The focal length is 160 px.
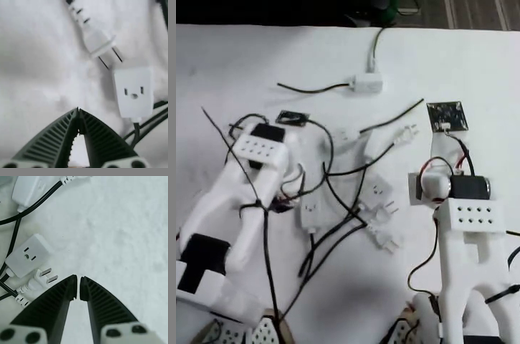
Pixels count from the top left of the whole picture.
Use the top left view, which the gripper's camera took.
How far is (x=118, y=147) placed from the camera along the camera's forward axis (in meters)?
0.088

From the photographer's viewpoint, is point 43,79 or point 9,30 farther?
point 43,79

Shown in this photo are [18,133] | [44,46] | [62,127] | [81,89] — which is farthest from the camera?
[18,133]

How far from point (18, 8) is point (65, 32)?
0.036 meters

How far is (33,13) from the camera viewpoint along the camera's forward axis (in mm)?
114

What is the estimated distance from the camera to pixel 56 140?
0.303ft

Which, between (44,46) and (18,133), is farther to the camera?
(18,133)

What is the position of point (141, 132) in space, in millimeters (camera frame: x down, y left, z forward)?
(54, -64, 174)

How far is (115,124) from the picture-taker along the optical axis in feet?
0.556

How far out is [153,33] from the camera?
4.60 inches

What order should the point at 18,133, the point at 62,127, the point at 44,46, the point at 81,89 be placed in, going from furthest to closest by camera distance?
the point at 18,133 > the point at 81,89 > the point at 44,46 > the point at 62,127

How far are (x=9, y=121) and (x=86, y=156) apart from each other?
10.3 centimetres

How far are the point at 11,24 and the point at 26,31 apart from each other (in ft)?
0.037

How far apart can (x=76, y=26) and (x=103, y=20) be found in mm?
20

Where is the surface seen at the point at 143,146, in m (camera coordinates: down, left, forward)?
(0.074, -0.071, 0.186)

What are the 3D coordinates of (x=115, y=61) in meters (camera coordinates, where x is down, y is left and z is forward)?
(-0.018, -0.027, 0.131)

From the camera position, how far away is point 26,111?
0.544ft

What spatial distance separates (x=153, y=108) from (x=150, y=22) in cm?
8.1

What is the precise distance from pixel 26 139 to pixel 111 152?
0.138m

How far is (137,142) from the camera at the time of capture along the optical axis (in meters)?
0.180

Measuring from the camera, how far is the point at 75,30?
11.9 centimetres

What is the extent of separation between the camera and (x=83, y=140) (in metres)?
0.186
